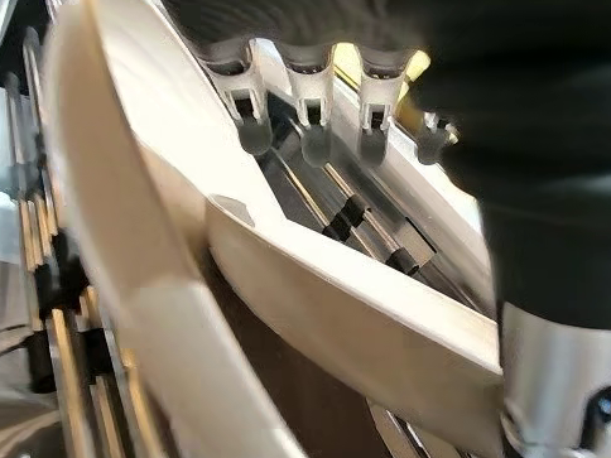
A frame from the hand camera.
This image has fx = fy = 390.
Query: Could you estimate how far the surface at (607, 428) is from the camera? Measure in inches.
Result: 2.9 inches
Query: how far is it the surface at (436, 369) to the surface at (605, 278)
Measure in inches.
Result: 2.0 inches
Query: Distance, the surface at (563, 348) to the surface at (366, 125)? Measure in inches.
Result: 5.0 inches
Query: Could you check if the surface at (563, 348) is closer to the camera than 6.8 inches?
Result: yes
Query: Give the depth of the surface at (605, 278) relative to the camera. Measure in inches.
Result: 2.4 inches
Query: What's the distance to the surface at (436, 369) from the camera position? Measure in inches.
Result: 3.9 inches
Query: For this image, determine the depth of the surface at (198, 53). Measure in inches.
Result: 4.3 inches
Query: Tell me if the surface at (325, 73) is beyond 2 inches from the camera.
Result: yes
